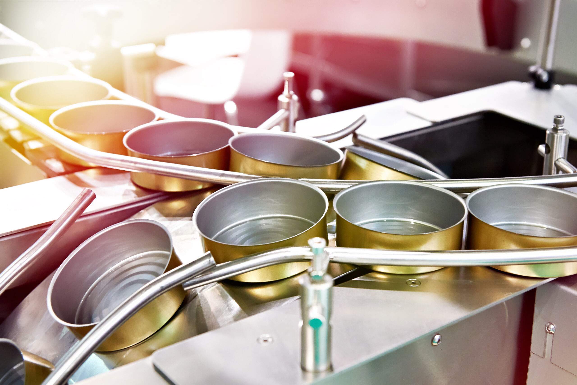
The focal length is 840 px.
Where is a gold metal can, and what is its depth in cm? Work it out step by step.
Position in the image: (115, 281)
Opposite edges: (60, 323), (171, 239)
Span in the image = √((171 − 60)² + (323 − 239)²) = 139 px
True span ≈ 9.3 cm
Depth = focal length × true span ÷ span in the image = 840 × 9.3 ÷ 139 = 56.2 cm
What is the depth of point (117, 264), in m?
0.579
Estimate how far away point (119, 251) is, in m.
0.581
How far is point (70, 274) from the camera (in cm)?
55.1
